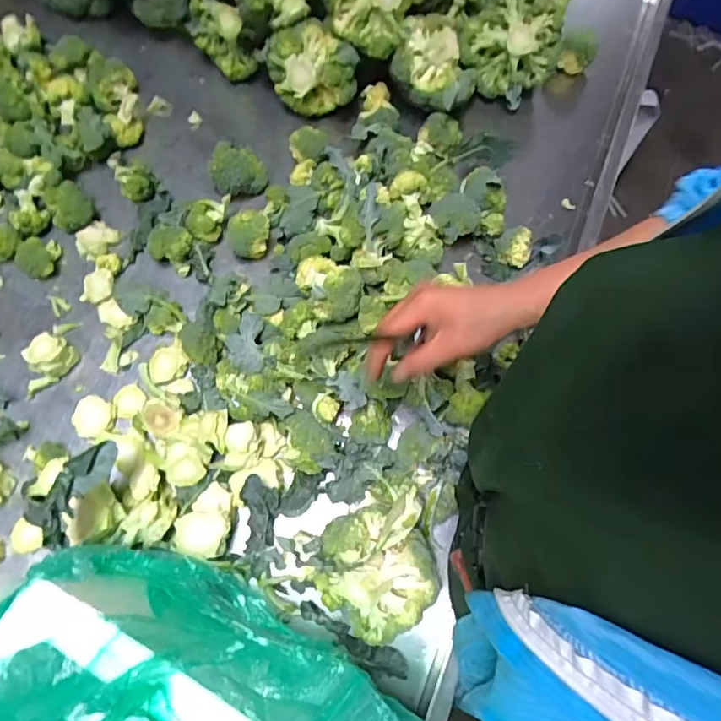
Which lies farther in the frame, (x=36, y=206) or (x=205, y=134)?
(x=205, y=134)

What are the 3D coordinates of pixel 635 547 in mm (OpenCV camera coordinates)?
(112, 77, 221)

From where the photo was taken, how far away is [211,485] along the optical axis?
610 millimetres

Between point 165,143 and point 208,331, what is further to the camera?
point 165,143

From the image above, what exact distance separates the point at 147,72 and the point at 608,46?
0.71 meters

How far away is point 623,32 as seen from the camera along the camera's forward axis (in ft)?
2.87

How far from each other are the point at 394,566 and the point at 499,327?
27.7 cm

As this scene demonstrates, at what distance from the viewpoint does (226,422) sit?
59.8cm

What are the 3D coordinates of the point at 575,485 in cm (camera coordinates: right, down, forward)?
(10.5, 6.1, 26.4)

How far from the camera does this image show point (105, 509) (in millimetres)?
566

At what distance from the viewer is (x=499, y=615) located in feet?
0.96

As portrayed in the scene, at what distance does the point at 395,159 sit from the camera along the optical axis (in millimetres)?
698

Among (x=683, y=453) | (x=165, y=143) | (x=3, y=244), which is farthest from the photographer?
(x=165, y=143)

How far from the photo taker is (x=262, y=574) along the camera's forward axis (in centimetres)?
59.7

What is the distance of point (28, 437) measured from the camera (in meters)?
0.64

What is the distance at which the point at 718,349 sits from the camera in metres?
0.23

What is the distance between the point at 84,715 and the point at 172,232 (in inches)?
20.15

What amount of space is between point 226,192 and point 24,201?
10.08 inches

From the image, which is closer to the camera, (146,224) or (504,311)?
(504,311)

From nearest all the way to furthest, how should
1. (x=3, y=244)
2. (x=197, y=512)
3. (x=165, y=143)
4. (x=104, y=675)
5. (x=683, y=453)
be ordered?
(x=683, y=453) < (x=104, y=675) < (x=197, y=512) < (x=3, y=244) < (x=165, y=143)

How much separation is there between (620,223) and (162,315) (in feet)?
4.97

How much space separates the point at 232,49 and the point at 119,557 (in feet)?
2.21

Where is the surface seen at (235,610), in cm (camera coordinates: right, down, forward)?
(-12.0, 24.2, 51.0)
